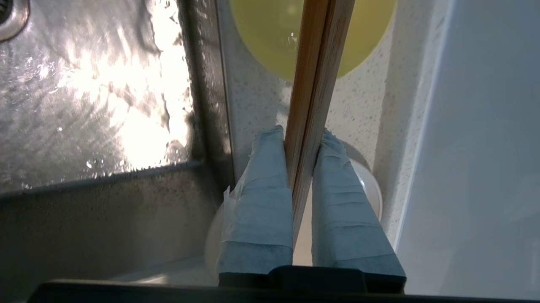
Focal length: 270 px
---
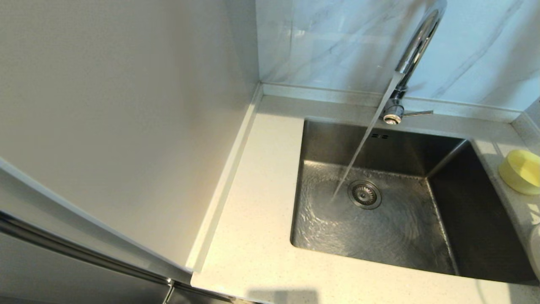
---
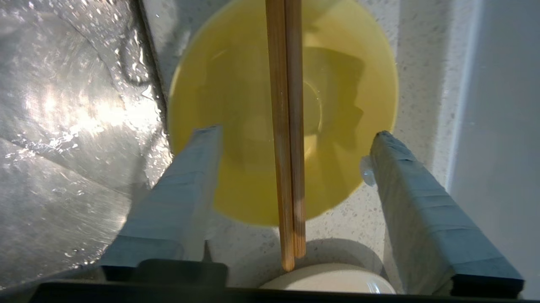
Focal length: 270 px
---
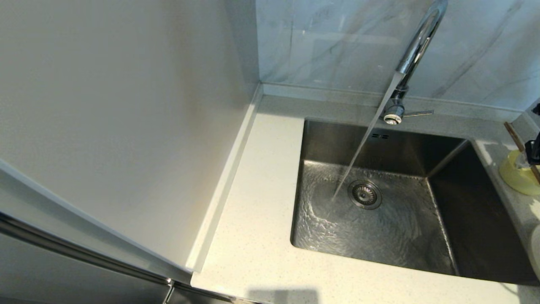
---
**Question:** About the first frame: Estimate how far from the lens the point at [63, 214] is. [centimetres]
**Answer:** 38.5 centimetres

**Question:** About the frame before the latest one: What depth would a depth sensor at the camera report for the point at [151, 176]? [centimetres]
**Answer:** 34.3 centimetres

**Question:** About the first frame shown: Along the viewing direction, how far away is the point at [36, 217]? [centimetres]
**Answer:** 37.9 centimetres

